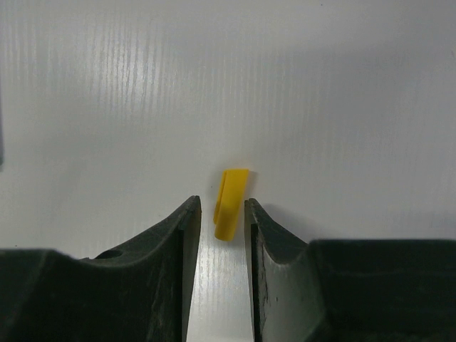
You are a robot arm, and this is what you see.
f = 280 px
how far sideways is the yellow cap located at x=231, y=203 from the tool tip
(in centimeters) Just the number. Positive means right.
Answer: 0.2
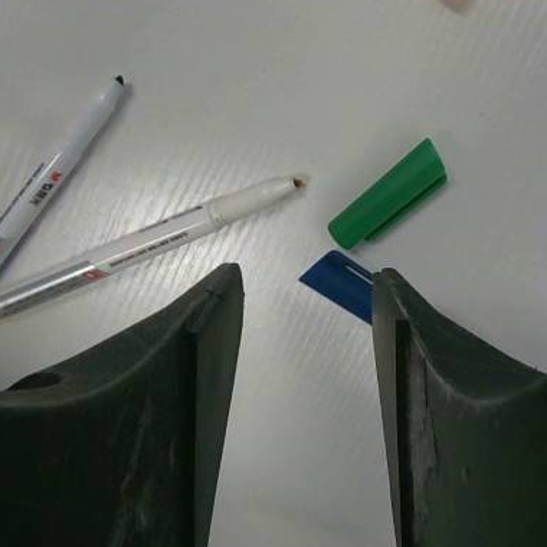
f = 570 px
how far sideways is the blue cap located at x=336, y=279 from the tool tip
(in centimeters) Just the number. Count right as positive.
Answer: 0.5
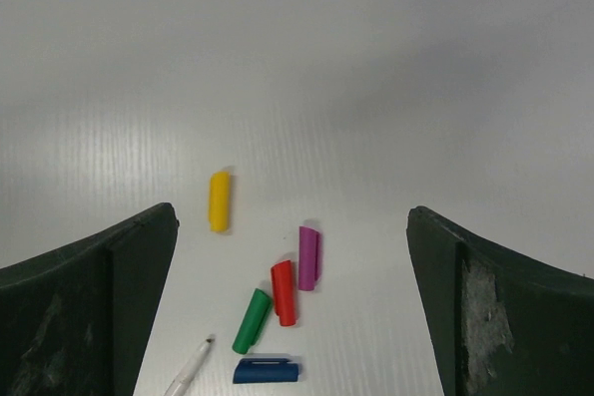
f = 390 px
how far sideways is the pen caps located at x=283, y=292 from the tool tip
(in centimeters) Just the number. Count right as positive.
Answer: -1.2
